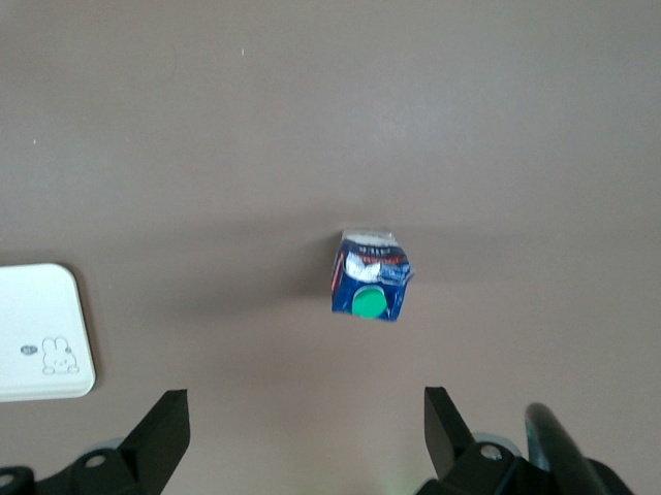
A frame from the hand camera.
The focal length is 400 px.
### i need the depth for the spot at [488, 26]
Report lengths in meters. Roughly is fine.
The range from the camera to the spot at [488, 26] is 0.52 meters.

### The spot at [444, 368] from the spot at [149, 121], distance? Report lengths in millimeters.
From the spot at [444, 368] to the spot at [149, 121] it is 569 millimeters.

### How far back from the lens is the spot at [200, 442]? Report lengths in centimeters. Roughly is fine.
Along the camera's viewing axis, the spot at [200, 442] is 66 centimeters out.

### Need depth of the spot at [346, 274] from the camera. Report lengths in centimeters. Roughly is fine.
The z-distance from the camera to the spot at [346, 274] is 39 centimeters.

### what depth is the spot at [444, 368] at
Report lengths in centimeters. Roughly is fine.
The estimated depth of the spot at [444, 368] from the camera is 62 centimeters.

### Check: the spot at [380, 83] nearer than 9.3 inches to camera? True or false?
false

